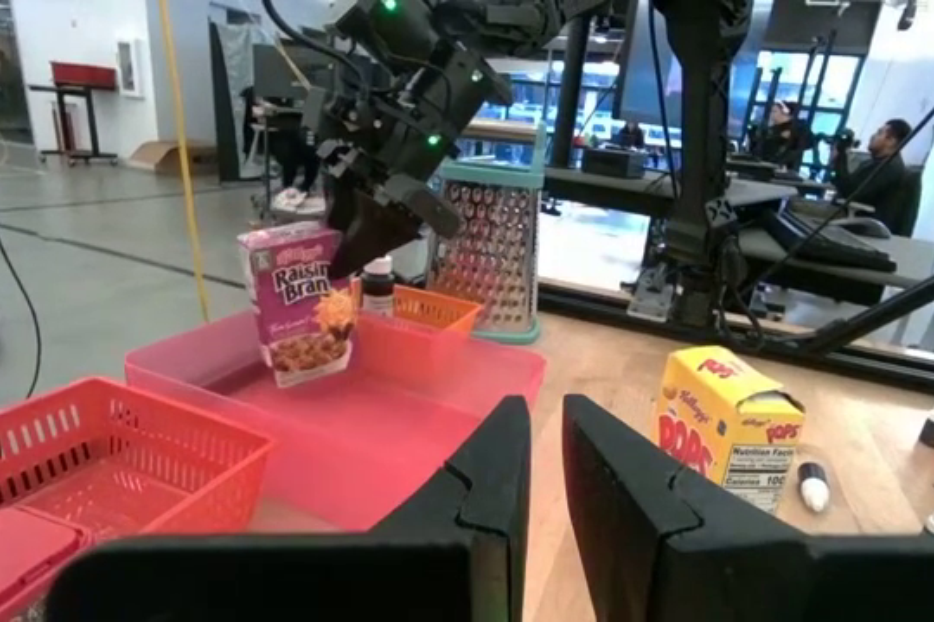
* **lateral correction for the box at (300, 308):** left by 16 cm
* **TCP to the box at (300, 308) along tool axis:** 32 cm
